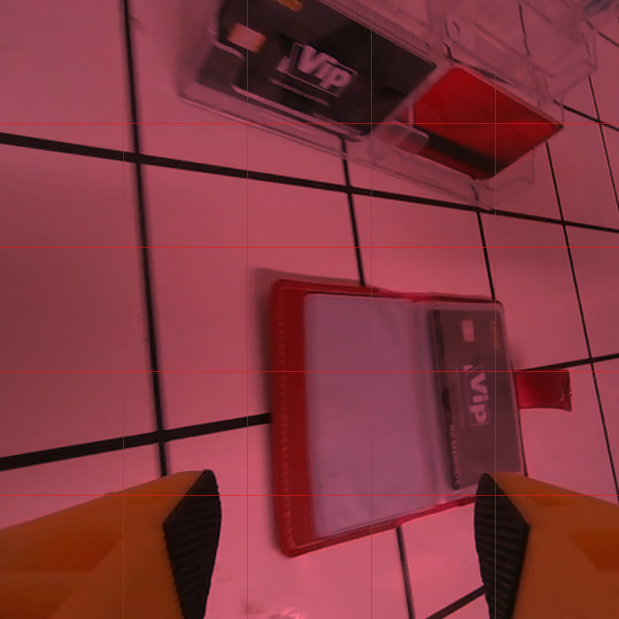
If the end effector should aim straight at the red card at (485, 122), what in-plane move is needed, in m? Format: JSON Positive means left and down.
{"left_m": -0.072, "down_m": -0.039}
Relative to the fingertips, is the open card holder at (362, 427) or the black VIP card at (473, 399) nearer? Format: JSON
{"value": "open card holder"}
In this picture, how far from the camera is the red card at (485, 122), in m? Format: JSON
{"value_m": 0.264}
